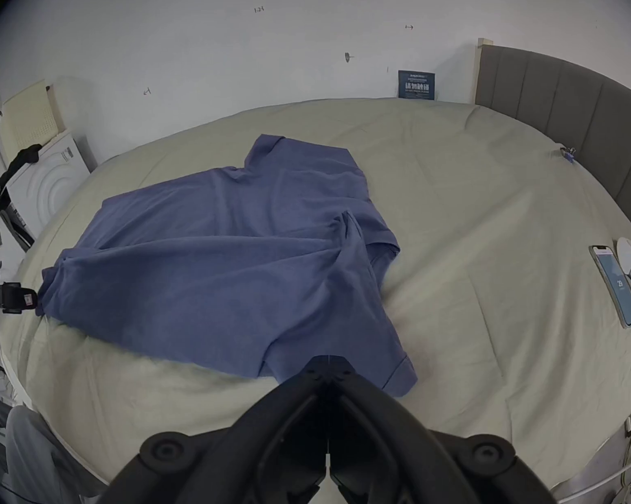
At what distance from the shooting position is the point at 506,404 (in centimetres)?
11.1

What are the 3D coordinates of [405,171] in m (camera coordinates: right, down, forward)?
(0.138, -0.127, 0.329)

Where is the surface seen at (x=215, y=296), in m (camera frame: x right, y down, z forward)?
(-0.094, 0.041, 0.201)

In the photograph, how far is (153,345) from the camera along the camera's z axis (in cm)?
18.1

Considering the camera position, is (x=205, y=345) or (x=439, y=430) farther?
(x=205, y=345)

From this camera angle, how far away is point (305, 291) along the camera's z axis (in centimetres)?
18.9

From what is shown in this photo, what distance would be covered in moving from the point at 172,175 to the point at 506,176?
0.679 metres

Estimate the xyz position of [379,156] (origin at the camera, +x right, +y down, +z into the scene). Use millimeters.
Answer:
(109, -167, 371)

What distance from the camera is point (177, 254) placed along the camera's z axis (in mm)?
237

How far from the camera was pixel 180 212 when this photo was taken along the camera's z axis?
33.1 cm

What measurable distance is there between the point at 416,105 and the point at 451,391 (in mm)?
813

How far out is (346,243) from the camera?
8.58 inches

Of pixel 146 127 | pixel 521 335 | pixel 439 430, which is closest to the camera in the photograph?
pixel 439 430

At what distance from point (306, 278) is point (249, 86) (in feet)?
3.397

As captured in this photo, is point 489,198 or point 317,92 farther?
point 317,92

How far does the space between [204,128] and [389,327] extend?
0.938 meters

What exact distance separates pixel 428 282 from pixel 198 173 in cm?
43.7

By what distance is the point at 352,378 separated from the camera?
0.268ft

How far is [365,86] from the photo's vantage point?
838 mm

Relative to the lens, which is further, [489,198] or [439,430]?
[489,198]

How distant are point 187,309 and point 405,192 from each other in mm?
298

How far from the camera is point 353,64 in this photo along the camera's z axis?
770mm

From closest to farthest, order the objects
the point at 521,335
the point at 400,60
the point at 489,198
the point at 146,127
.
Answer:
the point at 521,335 → the point at 489,198 → the point at 400,60 → the point at 146,127
